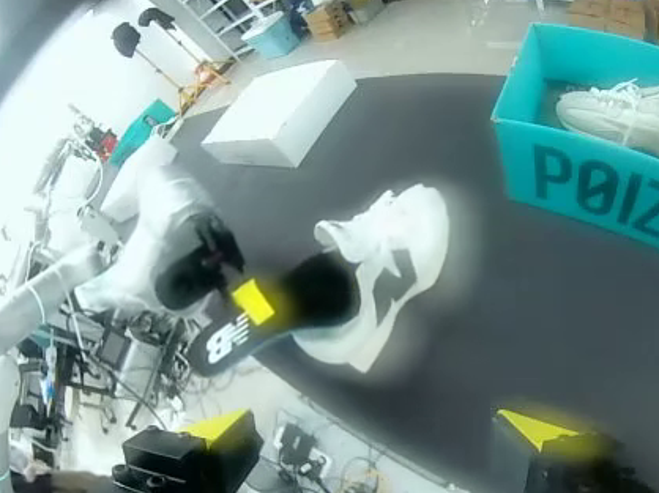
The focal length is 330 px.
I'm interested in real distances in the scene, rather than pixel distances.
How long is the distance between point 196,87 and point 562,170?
541.4 cm

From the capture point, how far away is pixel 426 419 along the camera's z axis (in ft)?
1.187

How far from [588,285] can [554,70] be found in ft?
1.313

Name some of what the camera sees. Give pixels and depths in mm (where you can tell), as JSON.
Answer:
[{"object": "shoe", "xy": [385, 263]}, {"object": "insole", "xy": [223, 342], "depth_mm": 299}]

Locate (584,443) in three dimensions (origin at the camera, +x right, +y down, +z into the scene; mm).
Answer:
(56, 42, 48)

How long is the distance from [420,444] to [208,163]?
1.043 meters

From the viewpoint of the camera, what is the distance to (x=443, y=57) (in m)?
2.006

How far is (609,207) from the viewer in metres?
0.301

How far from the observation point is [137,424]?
196.6 centimetres

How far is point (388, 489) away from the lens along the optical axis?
0.868 metres

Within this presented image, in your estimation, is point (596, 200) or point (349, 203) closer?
point (596, 200)

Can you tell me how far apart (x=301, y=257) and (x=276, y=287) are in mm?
277

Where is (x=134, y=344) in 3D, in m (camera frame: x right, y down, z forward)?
(-1.246, 0.550, 1.771)

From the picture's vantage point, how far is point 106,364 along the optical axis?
1.754 m

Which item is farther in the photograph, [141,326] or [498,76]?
[141,326]

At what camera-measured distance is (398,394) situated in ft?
1.305

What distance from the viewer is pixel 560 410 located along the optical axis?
10.91 inches

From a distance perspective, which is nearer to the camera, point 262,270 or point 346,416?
point 346,416
